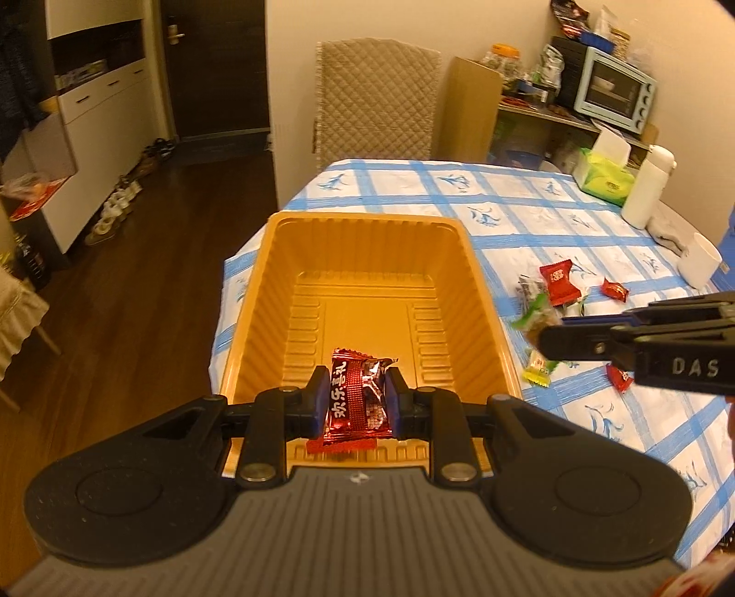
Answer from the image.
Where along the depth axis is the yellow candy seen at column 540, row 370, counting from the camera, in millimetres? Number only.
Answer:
301
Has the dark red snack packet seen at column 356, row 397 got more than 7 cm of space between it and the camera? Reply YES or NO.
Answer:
YES
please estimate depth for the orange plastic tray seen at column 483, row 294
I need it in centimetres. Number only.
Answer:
29.4
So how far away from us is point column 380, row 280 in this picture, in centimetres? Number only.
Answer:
39.2
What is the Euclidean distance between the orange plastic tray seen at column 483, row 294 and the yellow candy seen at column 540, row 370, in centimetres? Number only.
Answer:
10.3
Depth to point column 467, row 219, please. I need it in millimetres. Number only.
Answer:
498
